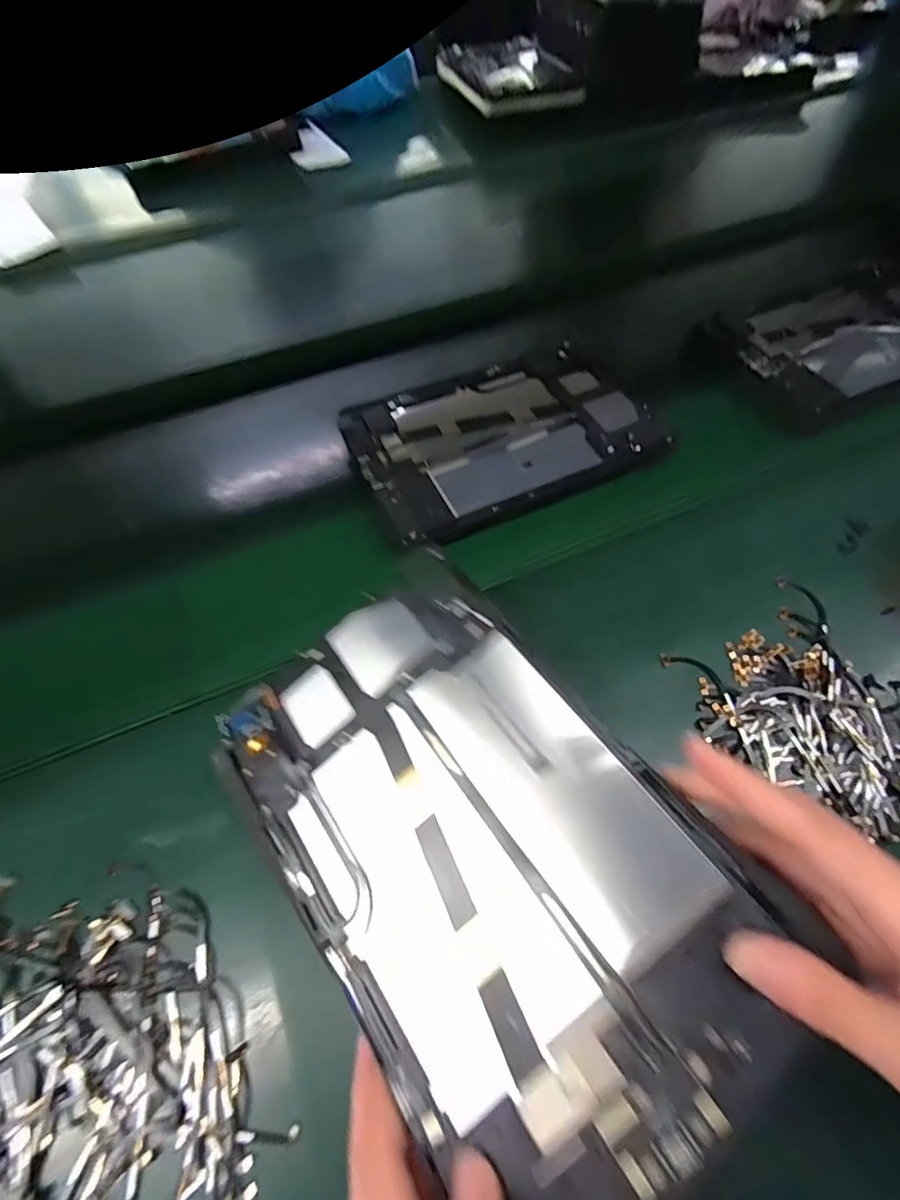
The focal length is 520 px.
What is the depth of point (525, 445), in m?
0.424
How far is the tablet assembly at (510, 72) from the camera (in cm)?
78.2
